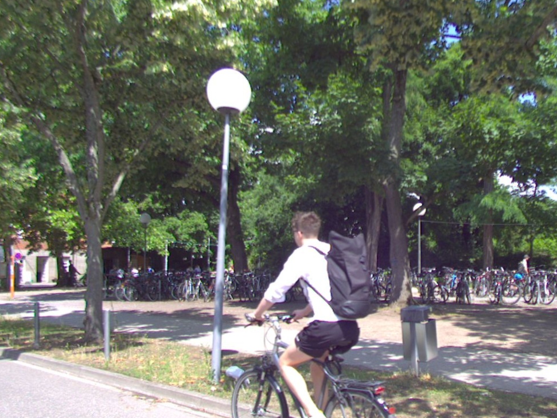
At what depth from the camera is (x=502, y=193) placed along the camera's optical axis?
28653 mm

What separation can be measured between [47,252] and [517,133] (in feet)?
143

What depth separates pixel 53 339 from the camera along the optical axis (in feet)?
39.8

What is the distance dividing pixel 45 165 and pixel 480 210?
68.9 ft

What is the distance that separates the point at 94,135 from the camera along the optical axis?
11.5 meters

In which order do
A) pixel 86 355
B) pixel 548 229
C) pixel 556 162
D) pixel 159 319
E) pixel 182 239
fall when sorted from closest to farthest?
pixel 86 355 → pixel 556 162 → pixel 159 319 → pixel 548 229 → pixel 182 239

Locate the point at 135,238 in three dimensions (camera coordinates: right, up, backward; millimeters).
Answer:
(-8877, -1872, -37361)

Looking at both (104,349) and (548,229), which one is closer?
(104,349)

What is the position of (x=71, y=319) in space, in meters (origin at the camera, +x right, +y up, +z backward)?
(-5.94, -3.16, -17.32)

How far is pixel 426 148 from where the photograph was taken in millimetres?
31417

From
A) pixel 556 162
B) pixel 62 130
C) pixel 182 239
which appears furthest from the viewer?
pixel 182 239

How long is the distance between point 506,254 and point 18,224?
34374 millimetres

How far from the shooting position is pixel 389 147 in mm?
13031

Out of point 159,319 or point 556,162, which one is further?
point 159,319

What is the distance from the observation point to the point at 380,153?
532 inches

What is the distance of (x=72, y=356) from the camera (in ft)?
33.0

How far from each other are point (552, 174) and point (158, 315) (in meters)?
12.1

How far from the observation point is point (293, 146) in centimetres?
1533

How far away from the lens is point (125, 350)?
10332mm

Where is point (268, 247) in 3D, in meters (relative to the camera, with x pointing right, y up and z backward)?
(-0.53, -2.35, -35.52)

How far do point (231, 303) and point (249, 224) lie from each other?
1540 centimetres

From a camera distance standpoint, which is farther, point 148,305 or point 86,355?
point 148,305

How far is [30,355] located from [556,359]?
29.0 ft
